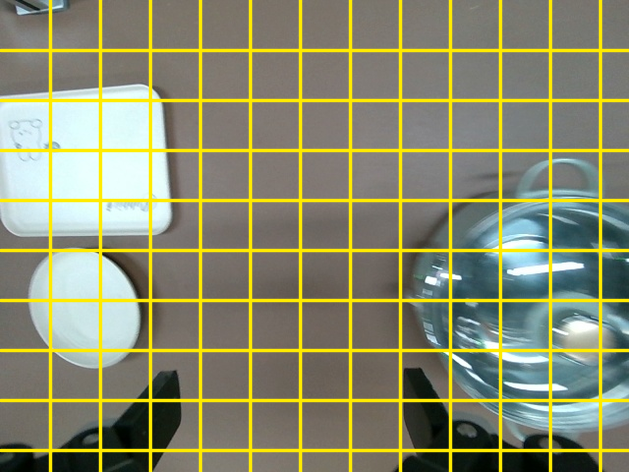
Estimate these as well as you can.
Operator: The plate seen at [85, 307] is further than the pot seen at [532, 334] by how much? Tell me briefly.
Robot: Roughly 29 centimeters.
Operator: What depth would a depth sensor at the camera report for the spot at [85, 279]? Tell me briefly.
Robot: 62 centimeters.
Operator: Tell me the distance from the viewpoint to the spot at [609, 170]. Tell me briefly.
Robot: It's about 46 centimeters away.
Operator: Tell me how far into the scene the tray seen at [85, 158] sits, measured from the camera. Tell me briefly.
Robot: It's roughly 59 centimeters from the lens.
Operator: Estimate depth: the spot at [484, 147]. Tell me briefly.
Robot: It's about 48 centimeters away.
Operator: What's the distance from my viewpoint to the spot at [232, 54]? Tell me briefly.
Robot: Its depth is about 52 centimeters.
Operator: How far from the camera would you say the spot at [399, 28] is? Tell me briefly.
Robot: Looks like 48 centimeters.
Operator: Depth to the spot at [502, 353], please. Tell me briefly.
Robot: Close to 43 centimeters.
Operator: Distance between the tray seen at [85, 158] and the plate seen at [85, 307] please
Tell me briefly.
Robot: 25 centimeters or so.
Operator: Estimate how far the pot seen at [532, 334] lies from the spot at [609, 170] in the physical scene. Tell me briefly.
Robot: Just about 26 centimeters.
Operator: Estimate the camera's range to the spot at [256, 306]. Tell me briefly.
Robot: It's roughly 58 centimeters from the lens.
